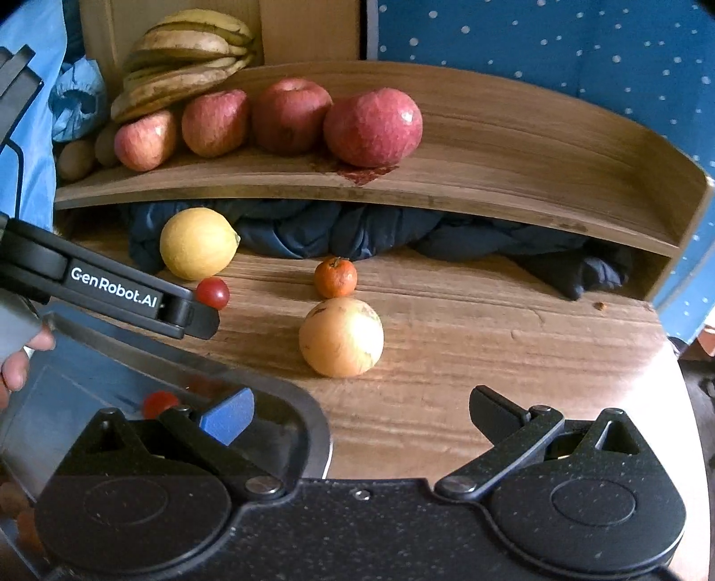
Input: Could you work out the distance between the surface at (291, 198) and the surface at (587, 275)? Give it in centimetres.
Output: 24 cm
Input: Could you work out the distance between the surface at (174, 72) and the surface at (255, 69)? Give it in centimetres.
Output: 8 cm
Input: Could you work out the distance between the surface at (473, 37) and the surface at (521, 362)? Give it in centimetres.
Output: 26 cm
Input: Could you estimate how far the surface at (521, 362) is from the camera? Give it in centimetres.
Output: 20 cm
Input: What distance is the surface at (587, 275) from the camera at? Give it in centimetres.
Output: 22 cm
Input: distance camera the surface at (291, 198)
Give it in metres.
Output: 0.24 m
